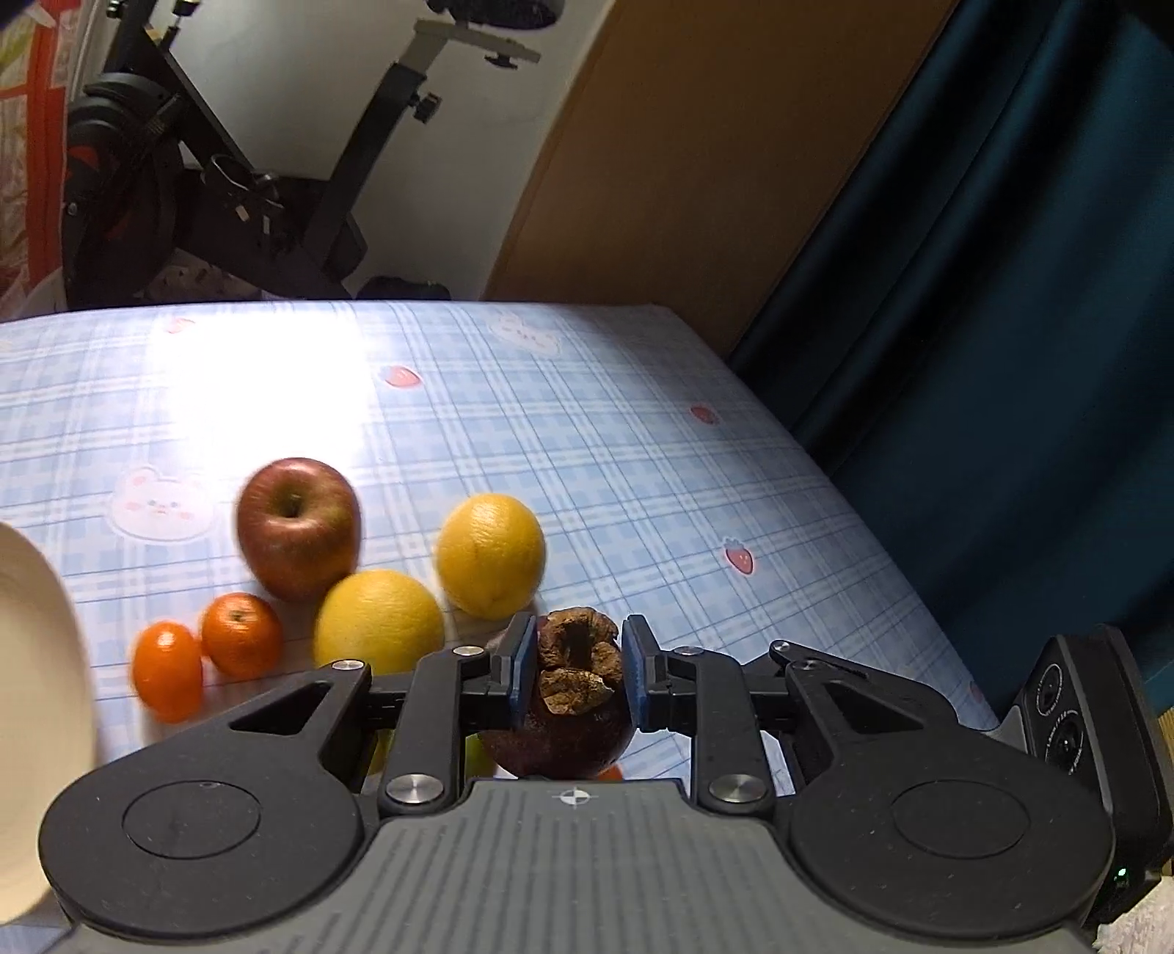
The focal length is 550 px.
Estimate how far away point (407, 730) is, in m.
0.073
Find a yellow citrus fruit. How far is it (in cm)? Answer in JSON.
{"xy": [491, 548], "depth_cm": 24.4}
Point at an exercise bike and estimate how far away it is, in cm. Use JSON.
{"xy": [287, 236], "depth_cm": 77.1}
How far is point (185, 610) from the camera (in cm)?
20.2
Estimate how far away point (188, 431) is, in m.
0.261
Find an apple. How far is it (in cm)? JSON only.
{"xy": [299, 521], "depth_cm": 20.3}
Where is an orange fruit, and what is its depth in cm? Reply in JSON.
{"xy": [165, 664], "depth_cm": 15.9}
